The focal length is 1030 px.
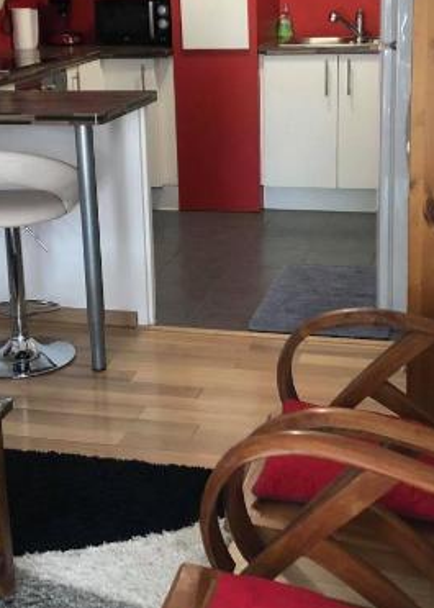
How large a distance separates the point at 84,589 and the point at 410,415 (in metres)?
0.92

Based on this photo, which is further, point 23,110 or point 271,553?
point 23,110

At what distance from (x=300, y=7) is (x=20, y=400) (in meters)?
3.72

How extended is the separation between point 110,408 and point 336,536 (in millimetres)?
1414

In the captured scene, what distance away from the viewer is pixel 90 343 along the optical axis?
153 inches

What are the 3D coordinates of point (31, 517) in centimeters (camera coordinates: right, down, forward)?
(-51, 58, 287)

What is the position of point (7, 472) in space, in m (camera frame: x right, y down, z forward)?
(-0.63, 0.50, 3.12)

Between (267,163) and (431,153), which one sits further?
(267,163)

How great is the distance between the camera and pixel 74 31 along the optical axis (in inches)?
260

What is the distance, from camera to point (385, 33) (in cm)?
368

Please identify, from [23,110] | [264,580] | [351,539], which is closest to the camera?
[264,580]

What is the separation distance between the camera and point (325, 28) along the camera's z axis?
638 centimetres

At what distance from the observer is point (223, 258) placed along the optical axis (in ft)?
17.1

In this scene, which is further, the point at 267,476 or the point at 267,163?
the point at 267,163

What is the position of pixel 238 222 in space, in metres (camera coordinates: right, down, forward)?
(0.12, -0.47, 5.92)

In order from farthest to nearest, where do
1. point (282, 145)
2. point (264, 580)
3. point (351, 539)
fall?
point (282, 145) > point (351, 539) > point (264, 580)

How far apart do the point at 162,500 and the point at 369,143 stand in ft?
11.3

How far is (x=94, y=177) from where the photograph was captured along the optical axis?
3.60m

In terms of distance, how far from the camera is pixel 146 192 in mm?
4060

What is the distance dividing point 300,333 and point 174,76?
3.65 m

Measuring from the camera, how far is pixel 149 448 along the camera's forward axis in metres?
3.24

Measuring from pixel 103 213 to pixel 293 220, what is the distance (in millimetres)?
2004

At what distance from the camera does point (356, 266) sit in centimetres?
502
